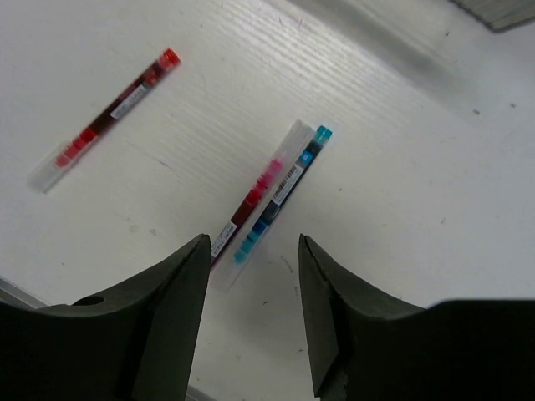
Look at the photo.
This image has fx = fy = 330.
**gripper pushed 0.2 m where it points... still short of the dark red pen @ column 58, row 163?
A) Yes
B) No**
B)

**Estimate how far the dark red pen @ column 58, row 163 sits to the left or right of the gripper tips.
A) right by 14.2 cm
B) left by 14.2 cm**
B)

